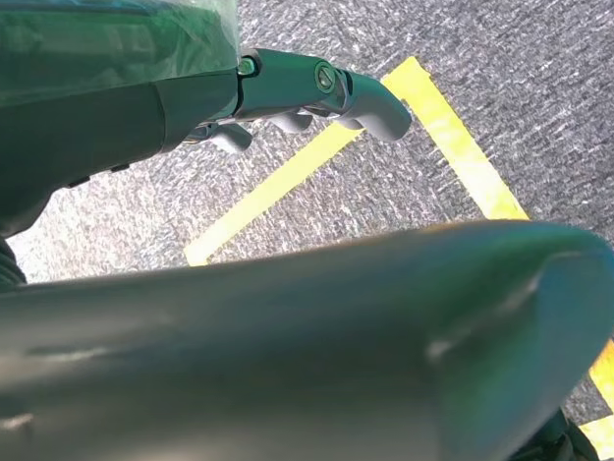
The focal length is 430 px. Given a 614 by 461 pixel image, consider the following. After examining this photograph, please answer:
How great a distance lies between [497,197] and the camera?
1.335 ft

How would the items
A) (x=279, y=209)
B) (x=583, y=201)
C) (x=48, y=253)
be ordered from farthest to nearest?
(x=48, y=253) → (x=279, y=209) → (x=583, y=201)

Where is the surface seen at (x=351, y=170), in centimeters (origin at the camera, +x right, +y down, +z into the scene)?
(4.8, -6.7, 47.3)

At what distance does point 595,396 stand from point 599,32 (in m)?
0.314

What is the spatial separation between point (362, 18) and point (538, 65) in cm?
18.6

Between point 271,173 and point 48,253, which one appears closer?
point 271,173

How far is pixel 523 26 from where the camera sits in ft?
1.294

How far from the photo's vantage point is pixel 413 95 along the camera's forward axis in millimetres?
442

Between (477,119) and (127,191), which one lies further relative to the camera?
(127,191)

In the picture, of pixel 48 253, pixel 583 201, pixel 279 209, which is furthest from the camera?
pixel 48 253

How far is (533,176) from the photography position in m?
0.393

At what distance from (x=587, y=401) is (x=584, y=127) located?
239 mm

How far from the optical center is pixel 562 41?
0.381 meters

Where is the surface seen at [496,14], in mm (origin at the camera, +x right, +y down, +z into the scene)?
(179, -205, 404)

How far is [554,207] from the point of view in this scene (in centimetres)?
38.6

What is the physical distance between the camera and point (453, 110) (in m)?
0.424

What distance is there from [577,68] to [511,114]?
0.204ft

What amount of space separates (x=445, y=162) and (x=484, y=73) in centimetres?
9.1

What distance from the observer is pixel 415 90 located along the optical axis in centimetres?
44.0

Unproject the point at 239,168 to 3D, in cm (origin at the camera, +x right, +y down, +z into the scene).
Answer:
(-8.8, -8.0, 54.2)

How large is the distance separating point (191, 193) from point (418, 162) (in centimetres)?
30.8

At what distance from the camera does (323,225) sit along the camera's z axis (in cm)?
49.0
